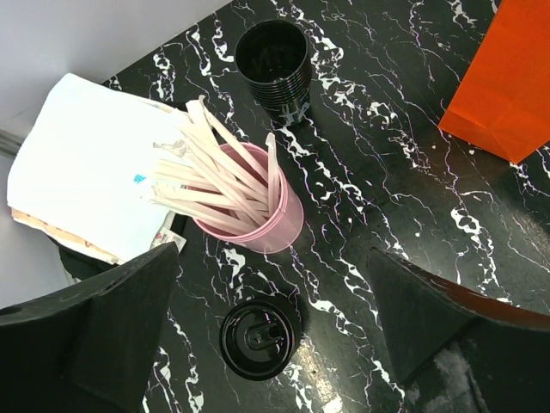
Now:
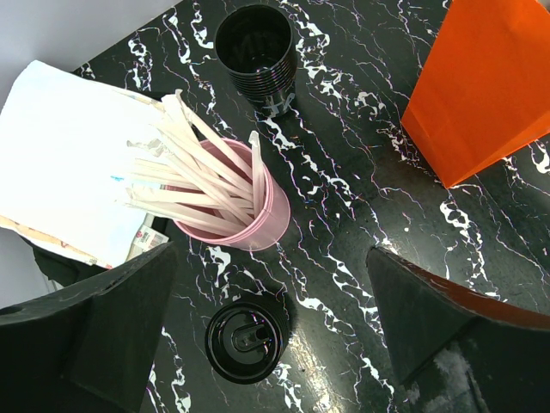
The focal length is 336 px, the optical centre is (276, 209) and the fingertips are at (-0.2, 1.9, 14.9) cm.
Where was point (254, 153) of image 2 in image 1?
[270, 156]
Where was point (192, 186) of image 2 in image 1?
[211, 187]
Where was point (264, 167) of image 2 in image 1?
[279, 170]
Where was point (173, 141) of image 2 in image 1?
[195, 143]
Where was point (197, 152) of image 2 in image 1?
[217, 155]
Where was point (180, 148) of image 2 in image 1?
[202, 150]
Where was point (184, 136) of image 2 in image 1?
[205, 139]
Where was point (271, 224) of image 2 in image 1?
[285, 227]
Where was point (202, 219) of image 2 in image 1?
[219, 218]
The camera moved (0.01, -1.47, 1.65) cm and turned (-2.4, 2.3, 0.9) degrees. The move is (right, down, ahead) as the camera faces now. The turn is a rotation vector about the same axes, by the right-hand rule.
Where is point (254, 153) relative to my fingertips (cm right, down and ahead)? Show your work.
Match in image 1: (270, 156)
Lens distortion: small, but the parallax is too slight for a reliable depth
Depth by eye ≈ 29.3 cm
Right of the camera = (x − centre x) × depth ÷ focal length = (254 − 276) × 29.3 ÷ 336 = -1.9 cm
Down from the camera = (y − centre y) × depth ÷ focal length = (153 − 209) × 29.3 ÷ 336 = -4.9 cm
From the fingertips = (right, down, depth) − fingertips = (-1.9, -4.9, 29.3) − (-0.2, 1.9, 14.9) = (-1.7, -6.8, 14.4) cm
Between the fingers? no
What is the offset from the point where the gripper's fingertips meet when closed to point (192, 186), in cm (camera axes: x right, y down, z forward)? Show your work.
Match in image 1: (211, 187)
Lens distortion: small
Corrected for the turn = (211, 187) rotated by (2.4, -2.3, -0.9) degrees = (196, 174)
Parallax in y = 174 − 186 = -12 px
Pixels from centre = 174 − 209 = -35 px
Depth = (focal length × move down − pixels from centre × move ahead) ÷ parallax = (336 × (-1.47) − (-35) × 1.65) ÷ (-12) = (-493.92 − (-57.75)) ÷ (-12) = -436.17 ÷ (-12) = 36.3 cm
Right of the camera = (x − centre x) × depth ÷ focal length = (192 − 276) × 36.3 ÷ 336 = -9.1 cm
Down from the camera = (y − centre y) × depth ÷ focal length = (186 − 209) × 36.3 ÷ 336 = -2.5 cm
From the fingertips = (right, down, depth) − fingertips = (-9.1, -2.5, 36.3) − (-0.2, 1.9, 14.9) = (-8.9, -4.4, 21.4) cm
Between the fingers? no
